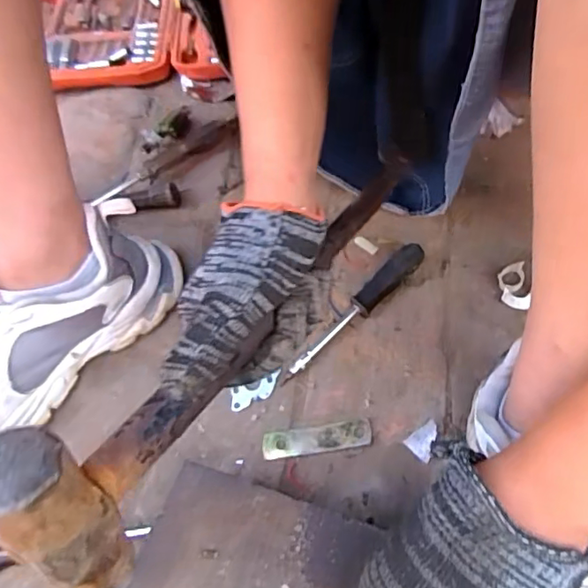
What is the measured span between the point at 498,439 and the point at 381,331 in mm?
193

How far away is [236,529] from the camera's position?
14.43 inches

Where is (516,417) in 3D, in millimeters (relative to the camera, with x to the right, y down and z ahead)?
(131, 72, 315)

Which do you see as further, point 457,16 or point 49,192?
point 49,192

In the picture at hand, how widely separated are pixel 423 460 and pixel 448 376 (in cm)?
7.2

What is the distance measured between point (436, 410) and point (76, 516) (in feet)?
0.932

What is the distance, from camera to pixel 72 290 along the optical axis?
0.464m

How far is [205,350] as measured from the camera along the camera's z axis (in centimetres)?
29.6

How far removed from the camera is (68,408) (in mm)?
509

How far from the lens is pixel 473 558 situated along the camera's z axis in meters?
0.248

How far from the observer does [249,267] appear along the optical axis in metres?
0.308

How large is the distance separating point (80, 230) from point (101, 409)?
152 millimetres

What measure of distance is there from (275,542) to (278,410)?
0.130m

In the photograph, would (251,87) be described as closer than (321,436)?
Yes

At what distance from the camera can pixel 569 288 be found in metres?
0.253

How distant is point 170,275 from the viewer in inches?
20.84

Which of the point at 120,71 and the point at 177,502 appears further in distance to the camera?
the point at 120,71

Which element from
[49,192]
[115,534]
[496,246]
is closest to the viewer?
[115,534]

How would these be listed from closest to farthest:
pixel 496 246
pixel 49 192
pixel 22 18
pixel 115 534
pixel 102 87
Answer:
pixel 115 534
pixel 22 18
pixel 49 192
pixel 496 246
pixel 102 87

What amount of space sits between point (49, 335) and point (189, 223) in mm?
177

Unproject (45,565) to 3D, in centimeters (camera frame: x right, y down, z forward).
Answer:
(-9.5, 10.7, 24.1)

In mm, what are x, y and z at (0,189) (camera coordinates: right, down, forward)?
(-196, -72, 414)

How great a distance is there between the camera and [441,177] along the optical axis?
508 millimetres
